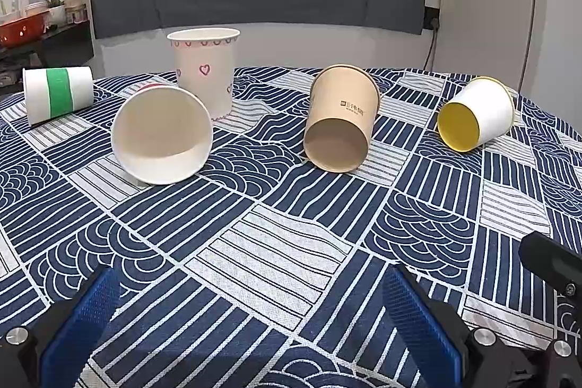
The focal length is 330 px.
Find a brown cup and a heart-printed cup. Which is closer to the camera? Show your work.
Brown cup: pixel (340, 119), depth ≈ 22.6 cm
Heart-printed cup: pixel (203, 69), depth ≈ 30.0 cm
Comparison: 22.6 < 30.0
Closer: brown cup
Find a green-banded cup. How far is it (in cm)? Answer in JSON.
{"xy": [59, 94], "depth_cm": 33.4}
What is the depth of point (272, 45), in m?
1.009
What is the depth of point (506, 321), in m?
0.128
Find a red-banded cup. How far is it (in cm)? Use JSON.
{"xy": [162, 135], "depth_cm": 24.2}
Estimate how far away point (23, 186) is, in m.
0.240
